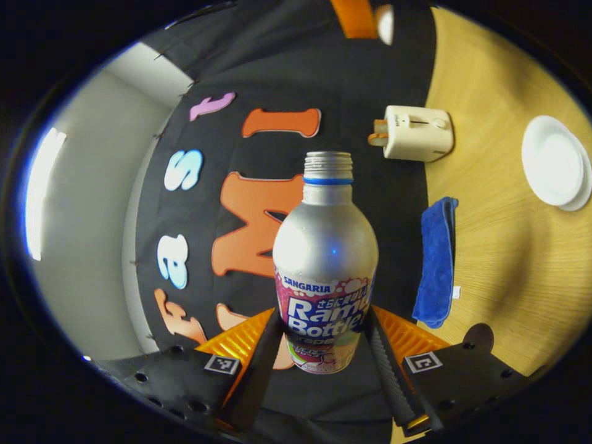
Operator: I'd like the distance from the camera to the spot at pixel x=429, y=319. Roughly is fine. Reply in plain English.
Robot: In camera coordinates, the spot at pixel x=429, y=319 has a depth of 309 mm.
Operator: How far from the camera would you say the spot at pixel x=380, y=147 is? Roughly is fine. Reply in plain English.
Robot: The camera is separated from the spot at pixel x=380, y=147 by 510 mm.
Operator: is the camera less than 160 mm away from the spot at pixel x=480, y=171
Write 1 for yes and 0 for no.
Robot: 0
